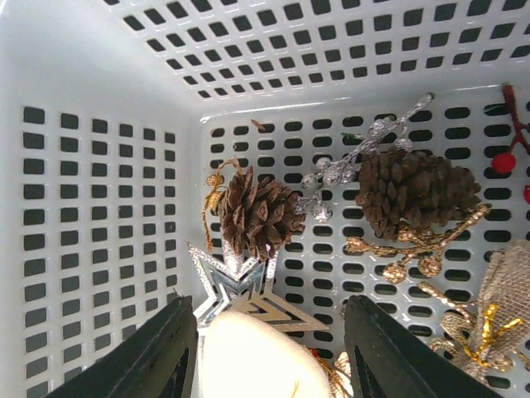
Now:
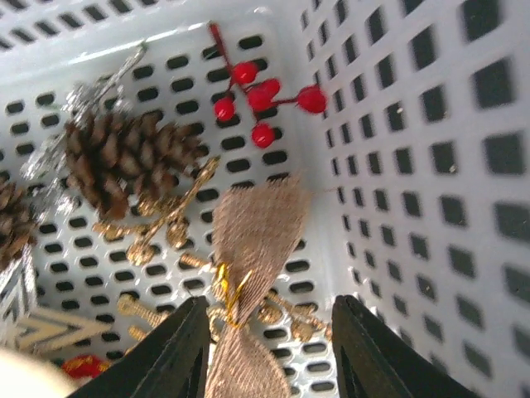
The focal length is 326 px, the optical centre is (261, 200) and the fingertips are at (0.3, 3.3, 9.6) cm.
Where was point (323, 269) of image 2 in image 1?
out of view
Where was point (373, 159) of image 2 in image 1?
out of view
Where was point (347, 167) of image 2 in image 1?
out of view
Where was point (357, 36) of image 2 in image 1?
out of view
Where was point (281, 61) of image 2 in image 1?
out of view
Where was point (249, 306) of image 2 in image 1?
[502, 350]
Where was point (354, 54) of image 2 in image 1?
out of view
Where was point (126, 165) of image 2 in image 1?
[430, 198]
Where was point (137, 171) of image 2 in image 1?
[436, 205]
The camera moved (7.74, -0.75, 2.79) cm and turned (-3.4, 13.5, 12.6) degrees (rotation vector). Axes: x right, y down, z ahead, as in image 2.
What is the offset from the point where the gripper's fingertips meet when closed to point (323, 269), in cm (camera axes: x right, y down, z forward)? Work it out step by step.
Match in image 1: out of view, so can't triangulate
Estimated depth ≈ 13.6 cm
Right of the camera = (x - centre x) · depth / focal length = (323 - 261) · 13.6 / 326 = 2.6 cm
Down from the camera = (y - centre y) · depth / focal length = (269 - 200) · 13.6 / 326 = 2.9 cm
From the fingertips = (right, down, depth) - fingertips = (2.6, 2.9, 13.6) - (0.3, 3.3, 9.6) = (2.3, -0.4, 4.0) cm
If I closed now, would that point be between the fingertips? no
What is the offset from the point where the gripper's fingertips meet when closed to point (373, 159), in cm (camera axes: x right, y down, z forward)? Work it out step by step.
Match in image 1: out of view, so can't triangulate
Estimated depth ≈ 8.9 cm
Right of the camera = (x - centre x) · depth / focal length = (373 - 261) · 8.9 / 326 = 3.1 cm
Down from the camera = (y - centre y) · depth / focal length = (159 - 200) · 8.9 / 326 = -1.1 cm
From the fingertips = (right, down, depth) - fingertips = (3.1, -1.1, 8.9) - (0.3, 3.3, 9.6) = (2.8, -4.4, -0.7) cm
If I closed now, would that point be between the fingertips? no
